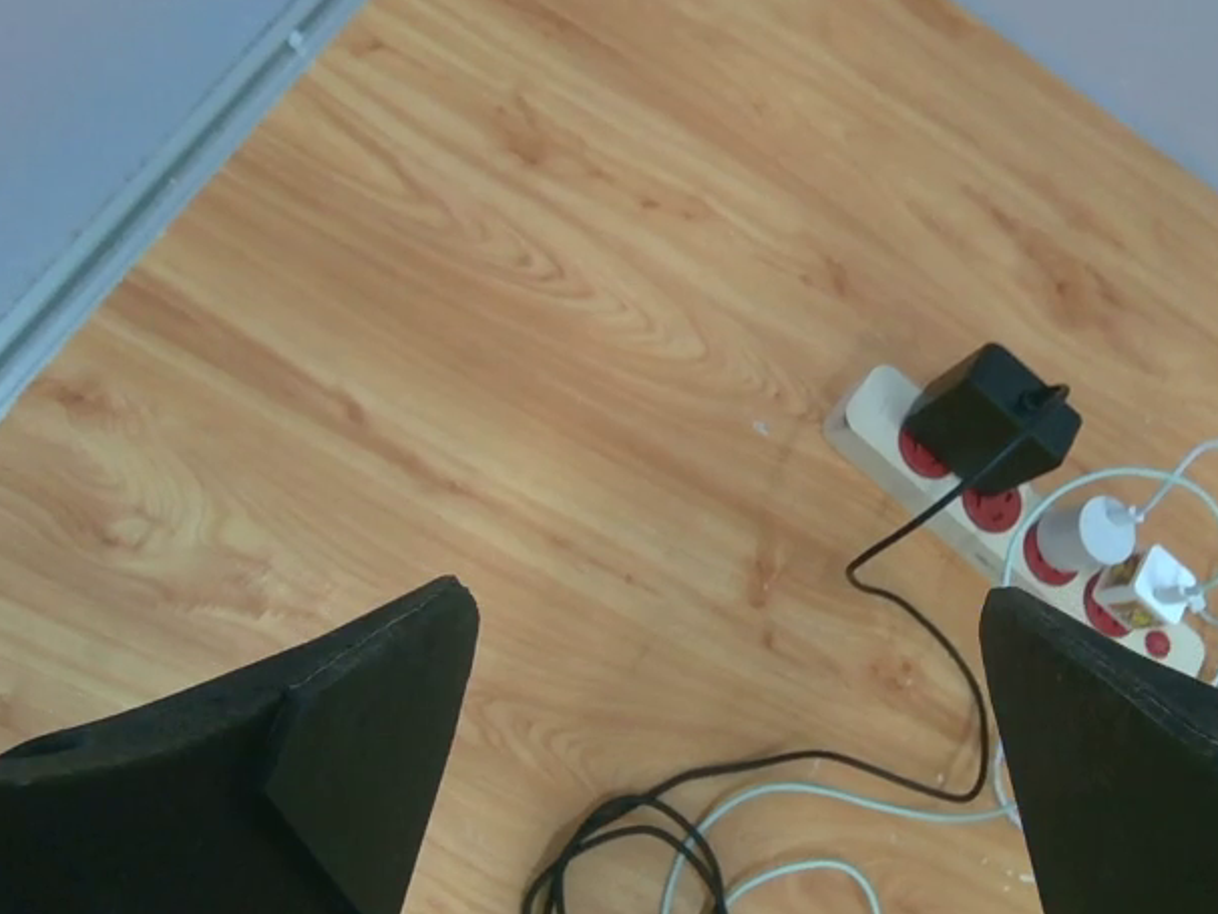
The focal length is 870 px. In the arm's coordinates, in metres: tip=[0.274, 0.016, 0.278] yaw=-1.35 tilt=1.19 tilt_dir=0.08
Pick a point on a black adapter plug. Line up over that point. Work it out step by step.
Black adapter plug: pixel (975, 406)
Spot straight below the gripper: (545, 685)
Gap right in the image ≈ 0.180 m
Gap up in the image ≈ 0.130 m
Image right, in the arm's axes = (cos(yaw), sin(yaw)) = (cos(-1.35), sin(-1.35)) = (0.219, -0.976)
Image up, in the arm's axes = (-sin(yaw), cos(yaw)) = (0.976, 0.219)
Move = gap right · image right + gap up · image up = 0.180 · (0.219, -0.976) + 0.130 · (0.976, 0.219) = (0.166, -0.147) m
Goal = tip + move = (0.274, 0.016) + (0.166, -0.147) = (0.440, -0.131) m
Distance to move = √(0.166² + (-0.147)²) = 0.222 m
Lined up before the move (within 0.02 m)? 0.222 ≥ 0.02, so no
